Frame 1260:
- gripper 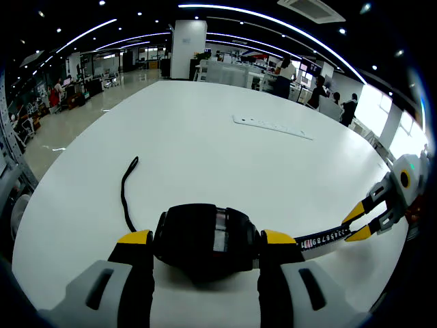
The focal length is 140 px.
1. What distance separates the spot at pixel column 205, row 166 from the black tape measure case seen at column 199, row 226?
0.17m
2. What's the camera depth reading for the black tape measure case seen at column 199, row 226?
0.08m
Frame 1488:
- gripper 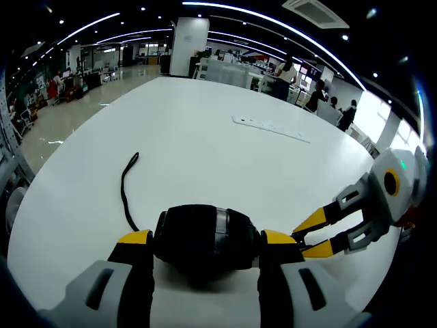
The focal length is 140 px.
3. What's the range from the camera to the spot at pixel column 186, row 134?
0.31m
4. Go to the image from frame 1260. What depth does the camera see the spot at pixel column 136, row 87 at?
3.23m
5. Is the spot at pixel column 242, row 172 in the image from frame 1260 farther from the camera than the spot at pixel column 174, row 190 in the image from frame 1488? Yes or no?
yes
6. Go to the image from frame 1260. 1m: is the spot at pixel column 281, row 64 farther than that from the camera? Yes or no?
yes
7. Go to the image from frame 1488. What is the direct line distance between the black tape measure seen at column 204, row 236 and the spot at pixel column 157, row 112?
0.38m
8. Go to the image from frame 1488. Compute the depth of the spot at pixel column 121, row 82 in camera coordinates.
3.20m
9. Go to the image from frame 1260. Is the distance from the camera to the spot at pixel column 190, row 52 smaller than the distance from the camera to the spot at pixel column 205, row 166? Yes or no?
no
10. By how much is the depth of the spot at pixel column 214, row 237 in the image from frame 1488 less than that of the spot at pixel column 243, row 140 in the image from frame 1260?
0.25m
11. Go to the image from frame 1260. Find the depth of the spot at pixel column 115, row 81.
3.49m
